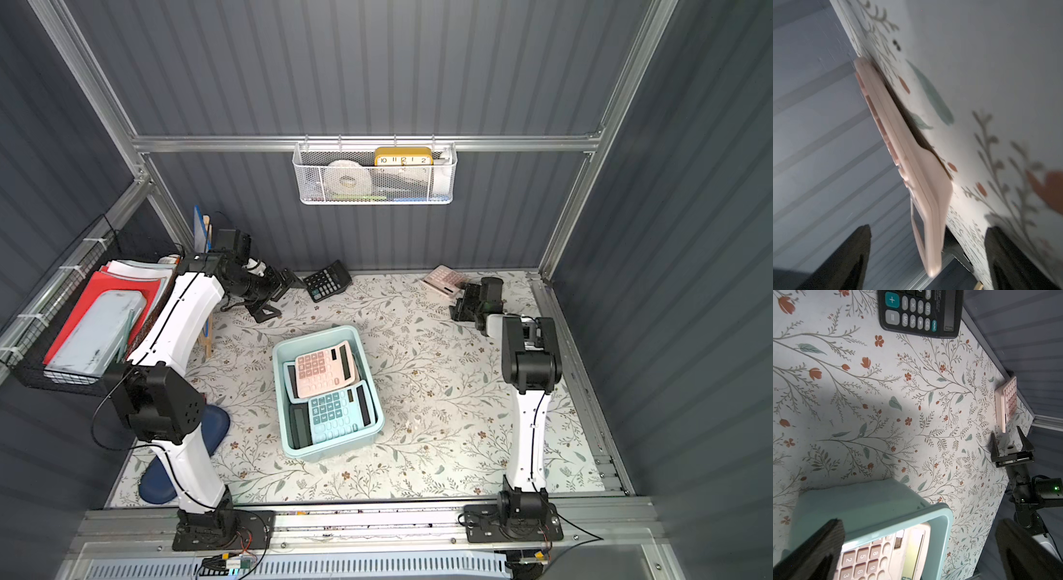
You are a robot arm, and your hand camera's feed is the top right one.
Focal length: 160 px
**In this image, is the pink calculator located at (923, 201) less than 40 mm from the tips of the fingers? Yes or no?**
yes

